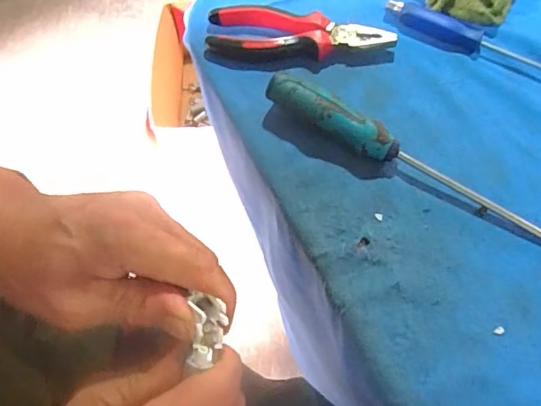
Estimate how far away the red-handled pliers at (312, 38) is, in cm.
42.3
